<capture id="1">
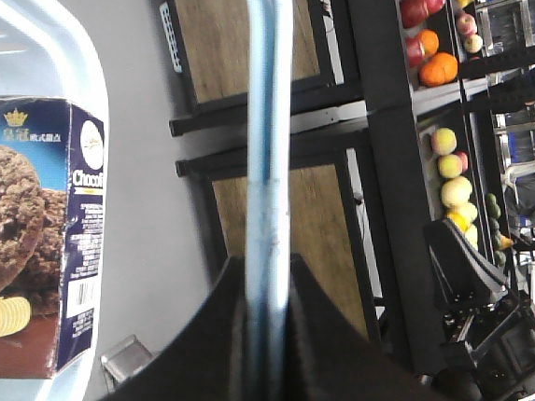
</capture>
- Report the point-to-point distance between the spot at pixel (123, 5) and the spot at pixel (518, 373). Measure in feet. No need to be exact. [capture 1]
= 4
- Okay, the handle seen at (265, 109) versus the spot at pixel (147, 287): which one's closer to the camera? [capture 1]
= handle seen at (265, 109)
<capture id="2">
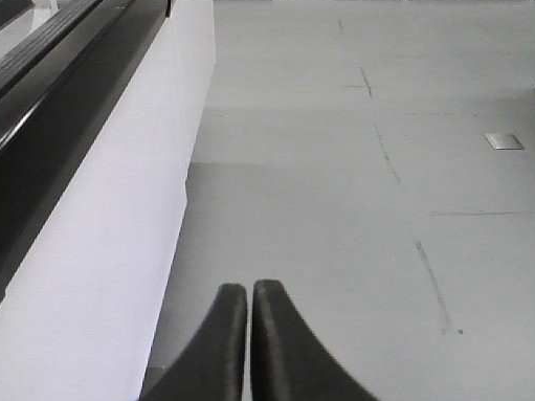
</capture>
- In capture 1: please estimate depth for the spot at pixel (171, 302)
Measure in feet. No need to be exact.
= 4
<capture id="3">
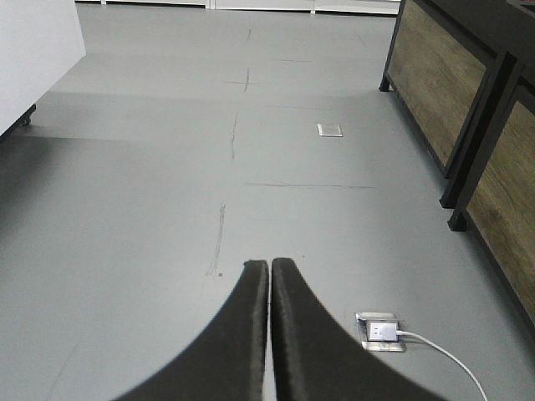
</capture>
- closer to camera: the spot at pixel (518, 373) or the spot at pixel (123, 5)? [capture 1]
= spot at pixel (518, 373)
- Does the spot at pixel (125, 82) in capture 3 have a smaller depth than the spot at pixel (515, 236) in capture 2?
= No
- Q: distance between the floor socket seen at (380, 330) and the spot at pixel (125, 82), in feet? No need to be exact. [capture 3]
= 6
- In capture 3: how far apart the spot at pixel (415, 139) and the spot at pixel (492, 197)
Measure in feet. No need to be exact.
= 3
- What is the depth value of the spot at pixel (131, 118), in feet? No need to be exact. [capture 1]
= 4
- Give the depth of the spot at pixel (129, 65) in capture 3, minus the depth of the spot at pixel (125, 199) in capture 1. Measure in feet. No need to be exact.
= 4
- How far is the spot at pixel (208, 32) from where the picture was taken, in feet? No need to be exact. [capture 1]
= 4
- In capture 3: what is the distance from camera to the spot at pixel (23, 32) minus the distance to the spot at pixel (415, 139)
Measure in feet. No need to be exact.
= -2
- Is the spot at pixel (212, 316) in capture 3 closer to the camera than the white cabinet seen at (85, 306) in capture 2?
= No
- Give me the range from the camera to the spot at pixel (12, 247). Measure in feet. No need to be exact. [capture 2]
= 1
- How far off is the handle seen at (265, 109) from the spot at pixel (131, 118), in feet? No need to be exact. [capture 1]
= 4
